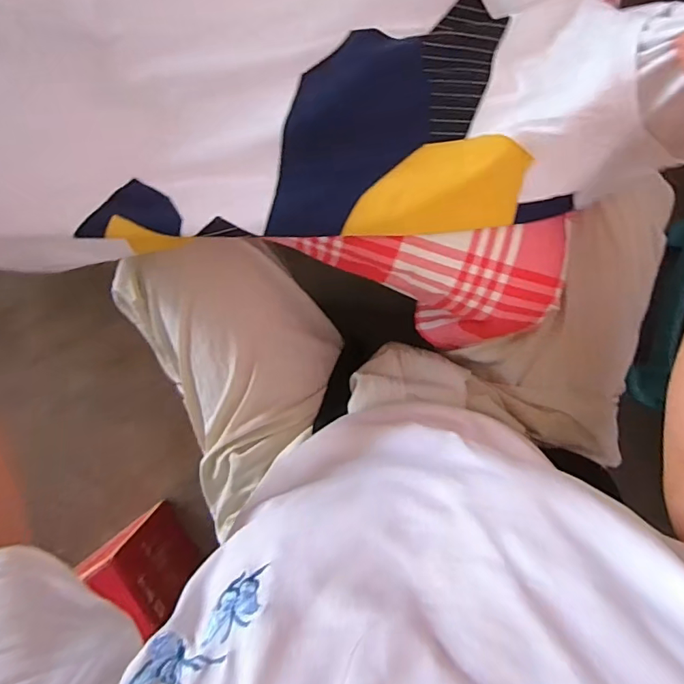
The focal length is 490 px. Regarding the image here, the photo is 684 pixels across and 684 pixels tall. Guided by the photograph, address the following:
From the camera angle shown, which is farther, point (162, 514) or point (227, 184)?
point (162, 514)

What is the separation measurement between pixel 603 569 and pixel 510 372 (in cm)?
28.2

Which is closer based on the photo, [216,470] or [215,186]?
[215,186]

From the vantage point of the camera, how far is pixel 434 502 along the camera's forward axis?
1.000 feet

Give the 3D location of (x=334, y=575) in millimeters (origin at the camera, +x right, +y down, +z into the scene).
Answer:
(-3, 113, 270)

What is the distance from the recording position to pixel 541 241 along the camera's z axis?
40.7cm

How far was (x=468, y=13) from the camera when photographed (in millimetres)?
357

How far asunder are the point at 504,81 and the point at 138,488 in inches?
36.70

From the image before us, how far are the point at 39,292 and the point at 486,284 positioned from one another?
0.81m

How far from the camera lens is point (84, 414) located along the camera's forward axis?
94.8 cm

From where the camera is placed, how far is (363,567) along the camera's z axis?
27.4 cm

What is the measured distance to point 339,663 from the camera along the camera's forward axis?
22.9 cm

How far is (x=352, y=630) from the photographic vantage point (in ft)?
0.79

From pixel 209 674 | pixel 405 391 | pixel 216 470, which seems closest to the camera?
pixel 209 674

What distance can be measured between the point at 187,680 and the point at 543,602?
0.16 meters

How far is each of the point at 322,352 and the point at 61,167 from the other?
31.5 centimetres

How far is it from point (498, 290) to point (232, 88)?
0.902ft

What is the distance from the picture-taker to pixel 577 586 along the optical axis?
0.24m

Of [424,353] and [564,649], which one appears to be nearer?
[564,649]

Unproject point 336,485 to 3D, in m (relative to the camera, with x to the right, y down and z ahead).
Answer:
(-0.003, 0.088, 0.339)

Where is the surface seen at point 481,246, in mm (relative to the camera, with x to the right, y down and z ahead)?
(116, -82, 395)

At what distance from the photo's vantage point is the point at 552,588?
0.24 meters

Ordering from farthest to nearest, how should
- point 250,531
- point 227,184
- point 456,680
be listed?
point 227,184 > point 250,531 > point 456,680
